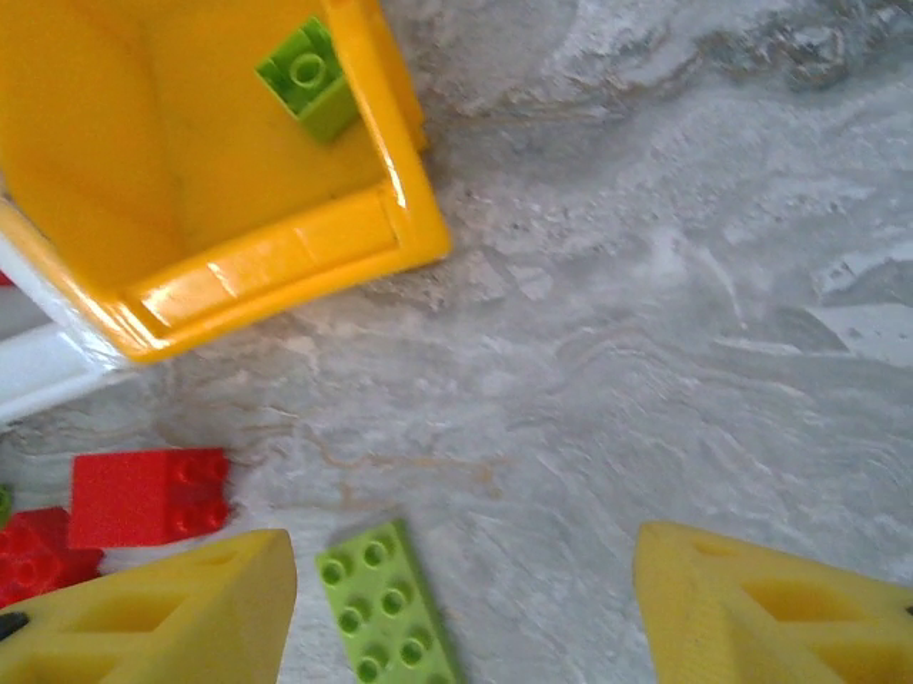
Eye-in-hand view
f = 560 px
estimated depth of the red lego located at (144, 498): 18.5 centimetres
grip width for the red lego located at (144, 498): 3.0 centimetres
